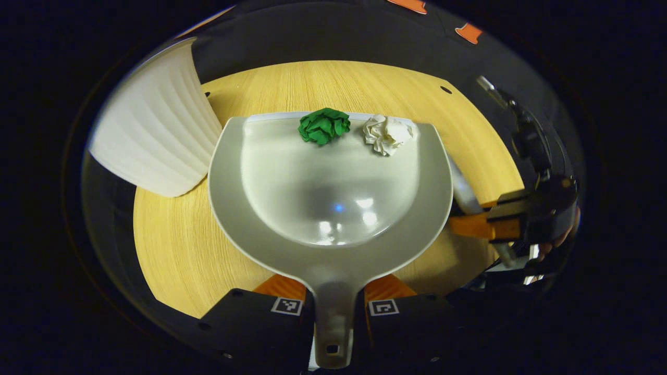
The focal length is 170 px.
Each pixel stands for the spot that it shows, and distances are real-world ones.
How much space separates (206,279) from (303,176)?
0.542 feet

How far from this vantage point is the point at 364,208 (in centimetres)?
13.5

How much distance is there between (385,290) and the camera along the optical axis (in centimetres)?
7.7

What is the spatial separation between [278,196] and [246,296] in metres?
0.093

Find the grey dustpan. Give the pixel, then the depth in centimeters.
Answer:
(333,208), 13.4 centimeters

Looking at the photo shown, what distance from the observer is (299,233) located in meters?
0.126

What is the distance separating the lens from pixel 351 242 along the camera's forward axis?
12.4cm

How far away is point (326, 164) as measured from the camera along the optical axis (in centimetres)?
14.2

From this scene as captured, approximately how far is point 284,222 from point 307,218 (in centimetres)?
1.9

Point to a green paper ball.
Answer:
(323, 125)

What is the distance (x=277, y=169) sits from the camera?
0.457ft

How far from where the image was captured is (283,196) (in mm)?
135

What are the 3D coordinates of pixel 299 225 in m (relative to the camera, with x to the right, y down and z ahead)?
(-0.027, 0.031, 0.128)

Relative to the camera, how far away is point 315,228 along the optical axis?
0.419 ft

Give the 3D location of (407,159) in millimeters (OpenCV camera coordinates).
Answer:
(71, -34, 145)

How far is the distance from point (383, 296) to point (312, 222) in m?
0.082

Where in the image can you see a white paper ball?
[387, 134]
